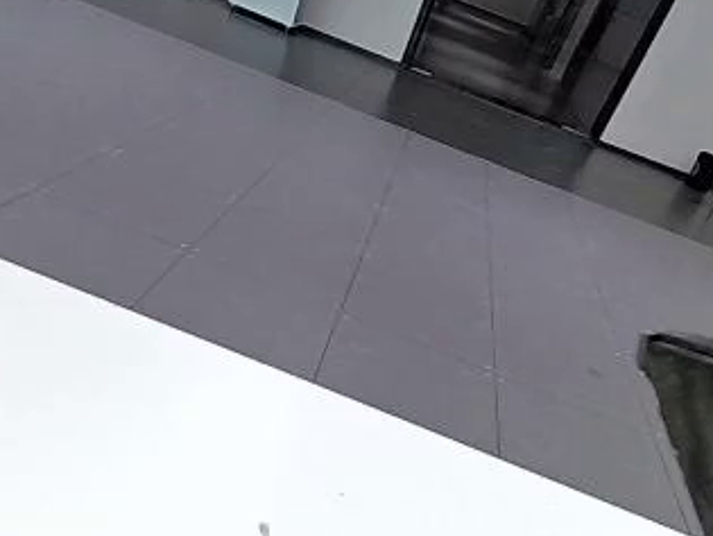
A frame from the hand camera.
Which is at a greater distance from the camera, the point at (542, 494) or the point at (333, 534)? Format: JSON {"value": "point at (542, 494)"}
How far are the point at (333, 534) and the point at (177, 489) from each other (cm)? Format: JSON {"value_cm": 8.0}
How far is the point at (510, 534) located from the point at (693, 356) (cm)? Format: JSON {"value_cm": 32.3}
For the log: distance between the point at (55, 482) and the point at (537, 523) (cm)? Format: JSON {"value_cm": 26.4}
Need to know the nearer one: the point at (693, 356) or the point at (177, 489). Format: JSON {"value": "point at (693, 356)"}
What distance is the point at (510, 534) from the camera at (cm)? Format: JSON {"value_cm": 37.5}
